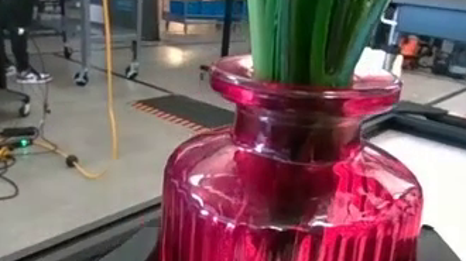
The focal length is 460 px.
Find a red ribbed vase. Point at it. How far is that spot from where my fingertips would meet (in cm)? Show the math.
Where the fingertips would meet: pixel (258, 249), depth: about 11.0 cm
Red ribbed vase: pixel (291, 205), depth: about 8.5 cm
Forward = object depth - fingertip depth = 8.5 - 11.0 = -2.5 cm
Right of the fingertips: about 0.4 cm
Down from the fingertips: about -1.2 cm
Straight-line distance = sqrt(forward^2 + right^2 + down^2) = sqrt((-2.5)^2 + 0.4^2 + (-1.2)^2) = 2.8 cm
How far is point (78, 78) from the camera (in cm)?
381.2
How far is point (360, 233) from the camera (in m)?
0.083
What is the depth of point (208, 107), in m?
3.477
